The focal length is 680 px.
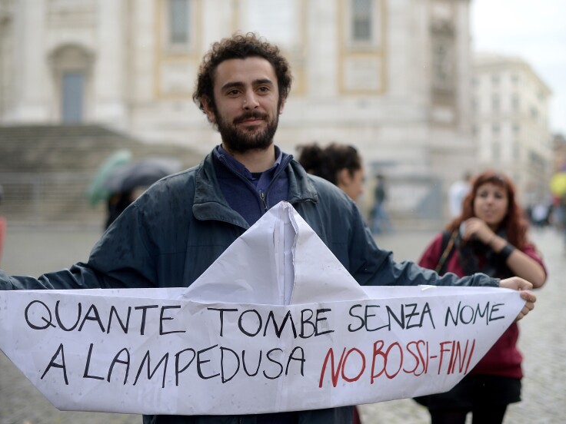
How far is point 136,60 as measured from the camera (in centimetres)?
2909

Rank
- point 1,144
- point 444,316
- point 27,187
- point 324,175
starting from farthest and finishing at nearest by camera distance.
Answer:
point 1,144, point 27,187, point 324,175, point 444,316

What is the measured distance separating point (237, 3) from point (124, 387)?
2768 centimetres

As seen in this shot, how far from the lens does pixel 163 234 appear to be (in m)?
2.26

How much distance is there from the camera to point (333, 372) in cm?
238

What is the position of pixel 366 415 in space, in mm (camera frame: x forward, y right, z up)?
(4518, 554, -1357)

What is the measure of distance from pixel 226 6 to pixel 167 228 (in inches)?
1084

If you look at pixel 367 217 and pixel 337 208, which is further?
pixel 367 217

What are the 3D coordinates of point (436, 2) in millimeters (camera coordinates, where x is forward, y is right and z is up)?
(29852, 6729, 9193)

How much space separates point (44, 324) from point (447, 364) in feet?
4.94

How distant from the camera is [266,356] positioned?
2.31 meters

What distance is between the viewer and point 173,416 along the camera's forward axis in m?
2.27

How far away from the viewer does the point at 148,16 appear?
1144 inches

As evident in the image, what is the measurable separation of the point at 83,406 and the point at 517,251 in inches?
83.6

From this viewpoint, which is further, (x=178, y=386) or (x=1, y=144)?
(x=1, y=144)

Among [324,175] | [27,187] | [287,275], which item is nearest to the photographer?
[287,275]

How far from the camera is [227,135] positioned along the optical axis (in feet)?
7.78

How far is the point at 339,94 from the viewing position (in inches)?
1114

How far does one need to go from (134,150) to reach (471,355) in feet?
74.8

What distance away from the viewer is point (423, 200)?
24.0m

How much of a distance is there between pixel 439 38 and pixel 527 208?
17417 mm

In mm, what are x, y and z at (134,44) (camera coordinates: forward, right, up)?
(29264, -6429, 7259)

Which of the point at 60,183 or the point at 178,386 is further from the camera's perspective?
the point at 60,183
